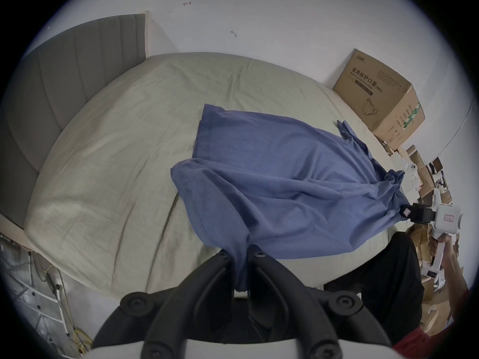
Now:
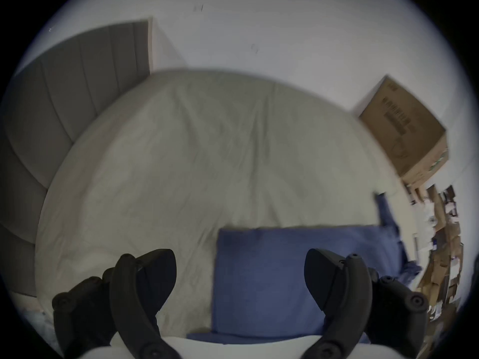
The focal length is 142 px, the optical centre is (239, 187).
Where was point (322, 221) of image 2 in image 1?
[279, 116]
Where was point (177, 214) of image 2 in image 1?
[177, 105]
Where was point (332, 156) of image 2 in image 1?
[292, 95]
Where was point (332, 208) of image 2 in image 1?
[289, 114]
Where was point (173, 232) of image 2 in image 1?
[174, 111]
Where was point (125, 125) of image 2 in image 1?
[137, 81]
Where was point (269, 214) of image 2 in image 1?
[238, 107]
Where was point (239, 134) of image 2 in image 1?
[219, 79]
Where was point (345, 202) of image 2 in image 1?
[301, 115]
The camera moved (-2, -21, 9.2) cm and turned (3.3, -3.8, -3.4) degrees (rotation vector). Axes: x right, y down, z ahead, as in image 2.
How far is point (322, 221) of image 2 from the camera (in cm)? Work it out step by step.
In image 1: (279, 116)
Lens distortion: too large to triangulate
Estimated depth ≈ 22.3 cm
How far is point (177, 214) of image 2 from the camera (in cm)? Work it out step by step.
In image 1: (177, 105)
Lens distortion: too large to triangulate
Estimated depth ≈ 18.6 cm
